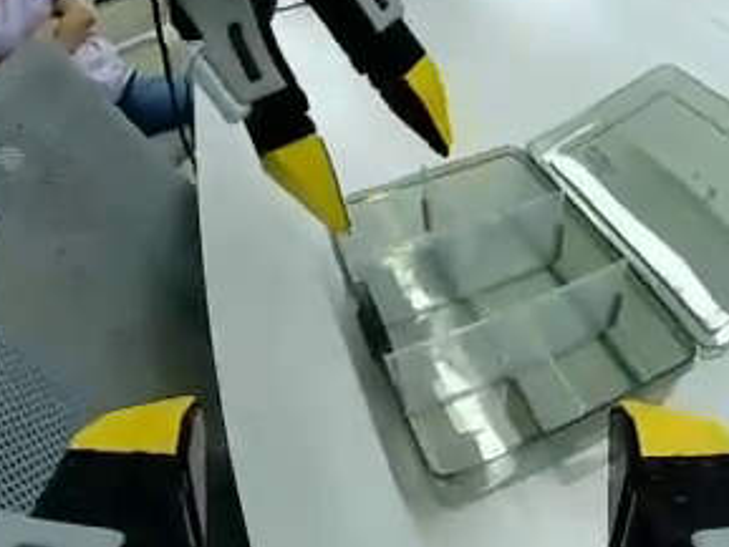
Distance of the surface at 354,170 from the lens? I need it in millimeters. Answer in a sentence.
The surface at 354,170 sits 376 mm from the camera.
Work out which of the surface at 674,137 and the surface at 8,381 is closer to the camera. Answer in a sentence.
For the surface at 674,137 versus the surface at 8,381, closer to the camera is the surface at 8,381.
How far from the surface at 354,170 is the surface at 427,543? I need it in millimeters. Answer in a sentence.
As the crow flies, the surface at 427,543 to the surface at 354,170 is 259 mm.
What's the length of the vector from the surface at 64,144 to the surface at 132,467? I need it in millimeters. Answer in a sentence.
Going straight from the surface at 64,144 to the surface at 132,467 covers 275 mm.
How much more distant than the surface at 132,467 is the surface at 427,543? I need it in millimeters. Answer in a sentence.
The difference in camera distance, the surface at 427,543 minus the surface at 132,467, is 114 mm.
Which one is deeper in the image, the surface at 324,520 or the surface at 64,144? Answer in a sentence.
Measured from the camera, the farther of the surface at 64,144 and the surface at 324,520 is the surface at 64,144.
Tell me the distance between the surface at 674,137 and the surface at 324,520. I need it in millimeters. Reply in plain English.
Straight-line distance, the surface at 674,137 to the surface at 324,520: 269 mm.
